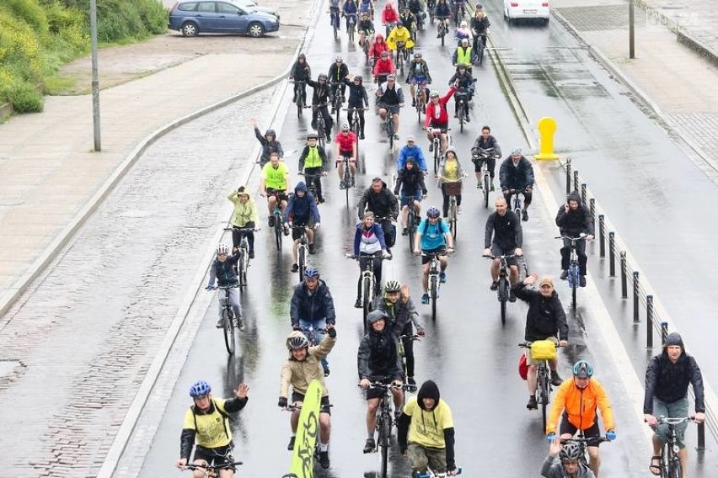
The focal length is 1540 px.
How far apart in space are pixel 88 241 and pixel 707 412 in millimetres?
13487

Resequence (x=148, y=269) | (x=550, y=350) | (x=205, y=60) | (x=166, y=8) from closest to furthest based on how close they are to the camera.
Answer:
(x=550, y=350), (x=148, y=269), (x=205, y=60), (x=166, y=8)

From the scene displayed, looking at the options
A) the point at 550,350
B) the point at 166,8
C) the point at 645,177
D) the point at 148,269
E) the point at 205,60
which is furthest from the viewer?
the point at 166,8

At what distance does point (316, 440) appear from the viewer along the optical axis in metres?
15.9

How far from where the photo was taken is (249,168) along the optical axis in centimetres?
3381

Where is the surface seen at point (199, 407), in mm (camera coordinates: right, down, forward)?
(-1580, 1672, 15242)

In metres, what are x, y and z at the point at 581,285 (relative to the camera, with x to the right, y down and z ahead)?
(3.38, 0.71, 23.36)

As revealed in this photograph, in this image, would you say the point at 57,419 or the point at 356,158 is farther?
the point at 356,158

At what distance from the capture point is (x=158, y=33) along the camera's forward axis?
183ft

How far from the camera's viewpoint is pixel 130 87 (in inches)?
1740

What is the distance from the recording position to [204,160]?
35031mm

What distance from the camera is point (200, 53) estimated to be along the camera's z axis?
2003 inches

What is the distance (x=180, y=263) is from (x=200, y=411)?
11.4m

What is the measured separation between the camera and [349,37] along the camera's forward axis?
5238 centimetres

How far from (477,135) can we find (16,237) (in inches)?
509

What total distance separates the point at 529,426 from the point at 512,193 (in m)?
9.72

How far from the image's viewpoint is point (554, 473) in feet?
46.0

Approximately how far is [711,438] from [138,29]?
131 feet

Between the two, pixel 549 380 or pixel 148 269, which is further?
pixel 148 269

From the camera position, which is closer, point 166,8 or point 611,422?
point 611,422

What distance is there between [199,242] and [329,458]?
1097cm

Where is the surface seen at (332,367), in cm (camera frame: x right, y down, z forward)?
(-36, 174, 2086)

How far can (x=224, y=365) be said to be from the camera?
830 inches
